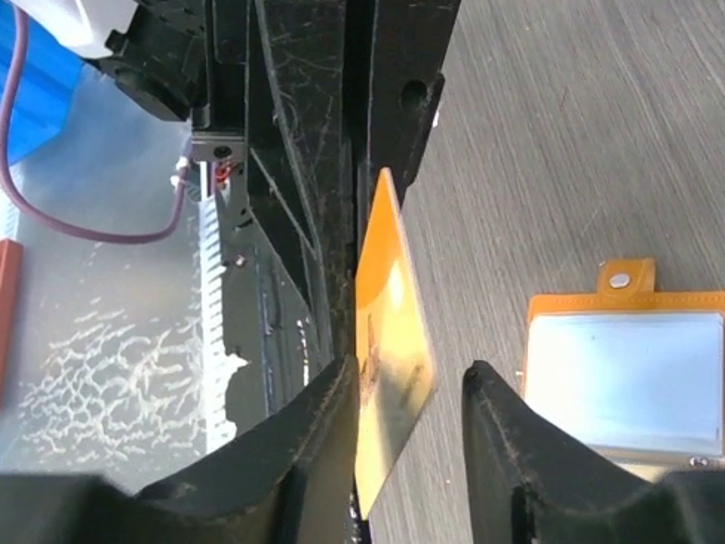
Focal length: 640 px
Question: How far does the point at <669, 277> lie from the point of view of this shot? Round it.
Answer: 0.30 m

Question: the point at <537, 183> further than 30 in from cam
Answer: Nope

